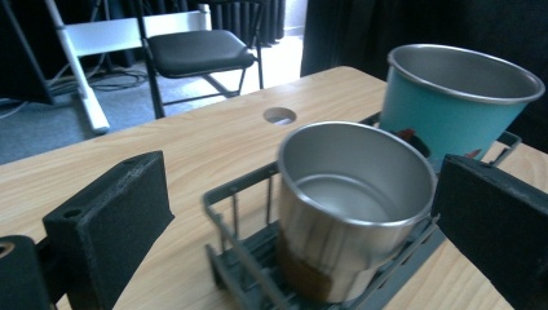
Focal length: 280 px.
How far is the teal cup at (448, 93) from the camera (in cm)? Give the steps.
Actual span ≈ 8.4 cm
Endpoints: (393, 50), (501, 135)
Span in pixels = √((501 - 393)² + (135 - 50)²) = 137 px
Depth = focal length · actual span / span in pixels = 280 · 8.4 / 137 = 17.2 cm
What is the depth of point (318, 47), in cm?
142.7
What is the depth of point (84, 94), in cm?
150.7
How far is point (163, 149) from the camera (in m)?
0.34
